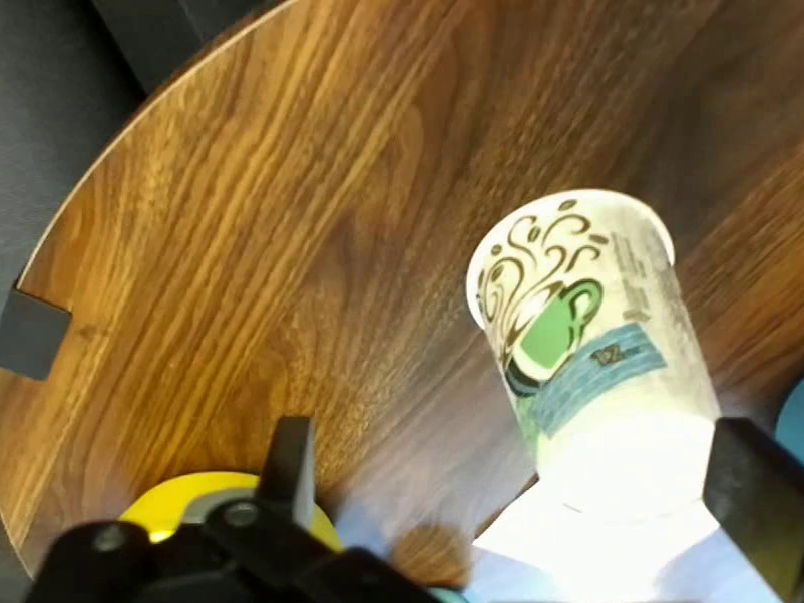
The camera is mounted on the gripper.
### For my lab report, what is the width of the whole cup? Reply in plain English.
The real-world width of the whole cup is close to 6.8 cm.

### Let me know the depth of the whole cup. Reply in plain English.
The camera sees the whole cup at a depth of 26.0 cm.

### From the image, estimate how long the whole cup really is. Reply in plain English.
Measured along its longest side, the whole cup is about 13.1 cm.

